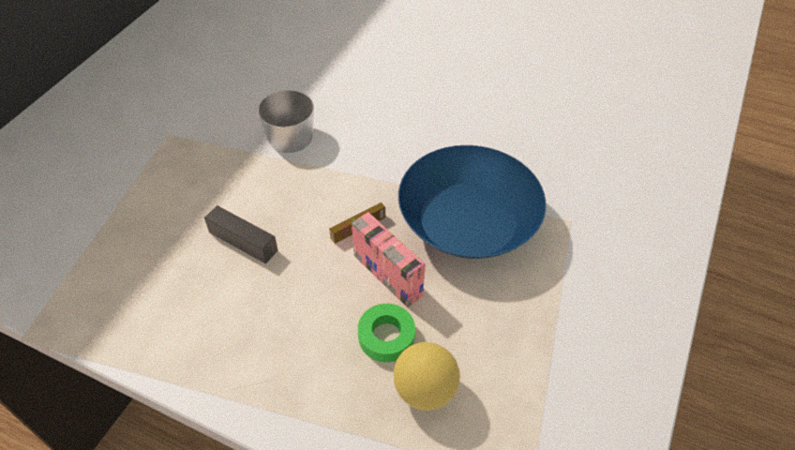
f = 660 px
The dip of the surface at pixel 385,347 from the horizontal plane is 0 degrees.
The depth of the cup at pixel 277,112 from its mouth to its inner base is 5.0 cm.
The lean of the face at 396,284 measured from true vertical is 0 degrees.
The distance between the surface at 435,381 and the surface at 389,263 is 14.8 cm.
